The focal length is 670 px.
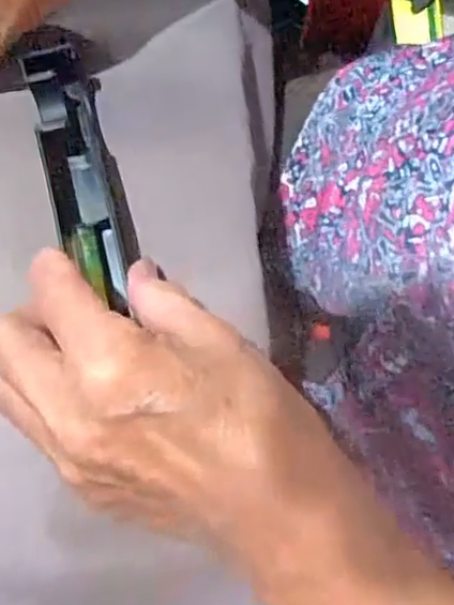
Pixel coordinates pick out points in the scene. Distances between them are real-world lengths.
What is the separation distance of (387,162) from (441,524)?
0.177 m

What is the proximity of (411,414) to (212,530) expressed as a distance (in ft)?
0.446

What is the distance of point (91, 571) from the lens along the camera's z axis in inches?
10.87

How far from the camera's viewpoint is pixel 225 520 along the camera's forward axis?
21.7 cm

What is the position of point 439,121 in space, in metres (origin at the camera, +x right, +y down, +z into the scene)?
(0.103, -0.088, 0.321)

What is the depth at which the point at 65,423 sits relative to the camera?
20.8 centimetres

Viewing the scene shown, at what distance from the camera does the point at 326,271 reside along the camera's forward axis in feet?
1.240

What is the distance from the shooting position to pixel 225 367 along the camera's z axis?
0.733 feet

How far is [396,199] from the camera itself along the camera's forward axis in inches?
12.83

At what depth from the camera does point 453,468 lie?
12.47 inches

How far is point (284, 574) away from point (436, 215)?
0.542ft

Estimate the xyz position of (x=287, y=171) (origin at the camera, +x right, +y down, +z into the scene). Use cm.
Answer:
(3.8, -8.3, 41.6)

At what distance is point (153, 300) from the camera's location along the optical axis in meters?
0.255

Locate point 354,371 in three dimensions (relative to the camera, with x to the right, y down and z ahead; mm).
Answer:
(63, 32, 339)

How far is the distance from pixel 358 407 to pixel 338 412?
17 millimetres

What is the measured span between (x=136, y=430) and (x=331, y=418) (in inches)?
7.08

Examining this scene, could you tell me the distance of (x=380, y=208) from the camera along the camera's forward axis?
1.103ft
